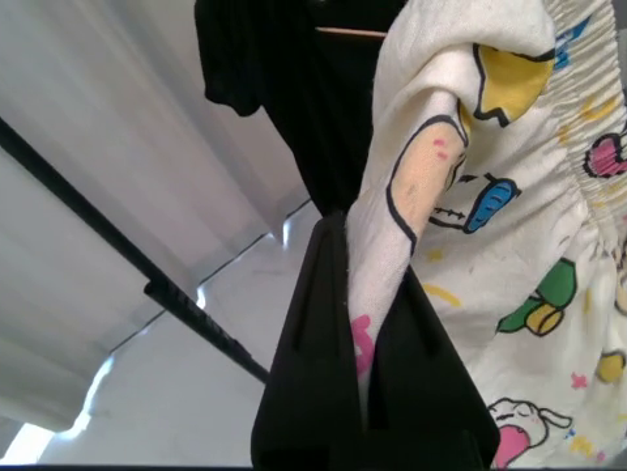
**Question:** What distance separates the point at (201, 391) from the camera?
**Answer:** 134 centimetres

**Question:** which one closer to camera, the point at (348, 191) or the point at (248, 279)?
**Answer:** the point at (348, 191)

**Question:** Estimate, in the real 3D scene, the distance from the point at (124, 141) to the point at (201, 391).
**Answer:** 79 centimetres

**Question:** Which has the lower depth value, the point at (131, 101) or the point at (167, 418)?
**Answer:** the point at (131, 101)

